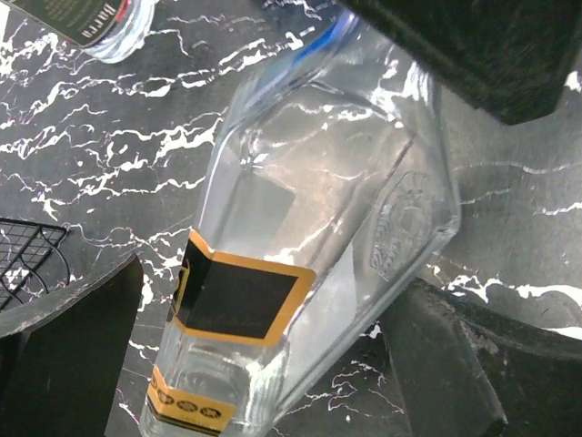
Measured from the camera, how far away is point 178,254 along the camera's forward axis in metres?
0.307

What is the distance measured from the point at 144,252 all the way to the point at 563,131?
0.970ft

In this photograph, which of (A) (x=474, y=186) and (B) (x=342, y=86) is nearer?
(B) (x=342, y=86)

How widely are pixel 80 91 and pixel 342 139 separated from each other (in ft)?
1.394

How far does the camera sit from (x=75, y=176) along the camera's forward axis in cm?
39.4

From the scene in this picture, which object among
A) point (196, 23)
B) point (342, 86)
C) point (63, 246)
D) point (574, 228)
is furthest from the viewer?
point (63, 246)

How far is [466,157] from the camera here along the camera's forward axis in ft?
0.732

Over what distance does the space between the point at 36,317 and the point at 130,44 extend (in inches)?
14.22

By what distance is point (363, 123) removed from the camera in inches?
3.76

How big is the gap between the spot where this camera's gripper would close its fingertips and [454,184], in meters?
0.133

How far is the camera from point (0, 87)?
0.521 metres

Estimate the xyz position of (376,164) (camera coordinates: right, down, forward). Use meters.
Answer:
(0.020, -0.013, 0.097)

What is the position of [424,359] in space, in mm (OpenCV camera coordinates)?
(36, 38, 108)

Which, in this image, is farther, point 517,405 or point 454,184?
point 454,184

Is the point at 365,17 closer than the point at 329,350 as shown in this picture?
Yes

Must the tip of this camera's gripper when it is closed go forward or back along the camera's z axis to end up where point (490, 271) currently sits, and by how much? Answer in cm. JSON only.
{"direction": "forward", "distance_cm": 5.9}

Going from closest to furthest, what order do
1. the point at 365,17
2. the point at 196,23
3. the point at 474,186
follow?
the point at 365,17 → the point at 474,186 → the point at 196,23

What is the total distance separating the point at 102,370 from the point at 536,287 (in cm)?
19.4

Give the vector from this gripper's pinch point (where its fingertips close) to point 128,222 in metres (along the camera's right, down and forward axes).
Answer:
(-0.132, -0.015, 0.193)

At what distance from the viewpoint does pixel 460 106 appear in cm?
22.9

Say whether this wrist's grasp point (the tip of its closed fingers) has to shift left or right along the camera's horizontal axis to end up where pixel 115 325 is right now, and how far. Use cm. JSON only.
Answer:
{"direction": "left", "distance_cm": 4.2}

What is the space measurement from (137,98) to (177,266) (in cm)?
17.5

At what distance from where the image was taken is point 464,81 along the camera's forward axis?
8.3 centimetres

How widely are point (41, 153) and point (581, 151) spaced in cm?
49.2

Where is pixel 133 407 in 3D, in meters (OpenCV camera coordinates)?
(-0.125, 0.150, 0.300)

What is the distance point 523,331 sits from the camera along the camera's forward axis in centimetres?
8.8

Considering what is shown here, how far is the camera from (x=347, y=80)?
0.097 m
